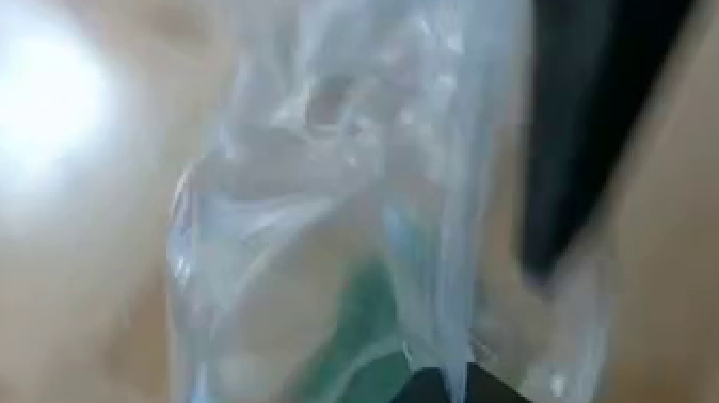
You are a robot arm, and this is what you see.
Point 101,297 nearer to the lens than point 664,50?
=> No.
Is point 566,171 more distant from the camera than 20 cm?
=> No.
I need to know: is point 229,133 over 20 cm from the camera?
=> Yes.
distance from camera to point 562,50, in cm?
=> 10.7
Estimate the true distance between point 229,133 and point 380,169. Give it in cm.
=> 8.1
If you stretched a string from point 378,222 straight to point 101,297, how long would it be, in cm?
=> 12.1
